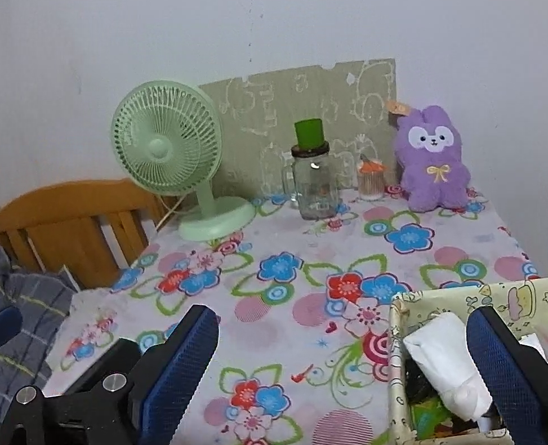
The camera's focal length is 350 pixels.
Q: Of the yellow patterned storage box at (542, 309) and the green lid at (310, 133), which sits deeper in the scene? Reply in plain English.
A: My answer is the green lid.
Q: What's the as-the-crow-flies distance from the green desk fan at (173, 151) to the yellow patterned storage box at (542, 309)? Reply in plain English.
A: It comes to 57.0 centimeters.
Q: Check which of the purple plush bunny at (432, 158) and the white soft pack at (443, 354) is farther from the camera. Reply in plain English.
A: The purple plush bunny is farther.
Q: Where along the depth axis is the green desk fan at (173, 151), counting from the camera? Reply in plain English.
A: Maybe 56.6 centimeters.
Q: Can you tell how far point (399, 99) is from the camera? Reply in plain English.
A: 66.4 centimeters or so.
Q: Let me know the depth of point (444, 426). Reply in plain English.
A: Roughly 22.5 centimeters from the viewpoint.
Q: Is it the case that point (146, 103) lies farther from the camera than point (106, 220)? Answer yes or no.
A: no
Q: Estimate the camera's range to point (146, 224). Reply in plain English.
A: Maybe 92.9 centimeters.
